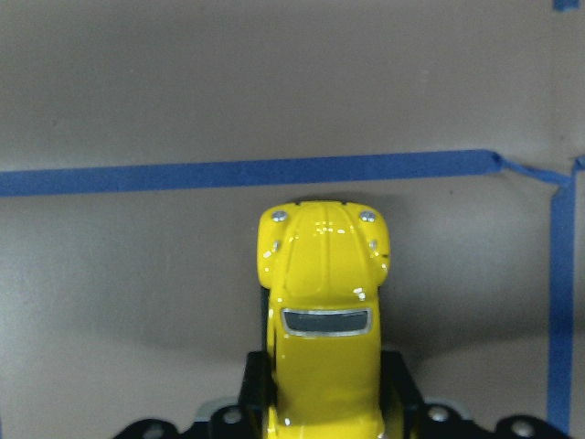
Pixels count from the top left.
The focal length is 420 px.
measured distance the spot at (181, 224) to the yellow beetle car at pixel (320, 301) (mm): 66
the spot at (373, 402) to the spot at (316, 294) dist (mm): 41
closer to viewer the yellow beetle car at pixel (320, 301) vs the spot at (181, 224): yellow beetle car at pixel (320, 301)
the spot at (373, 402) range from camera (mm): 143
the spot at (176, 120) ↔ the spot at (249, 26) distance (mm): 45
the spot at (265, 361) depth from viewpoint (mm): 147
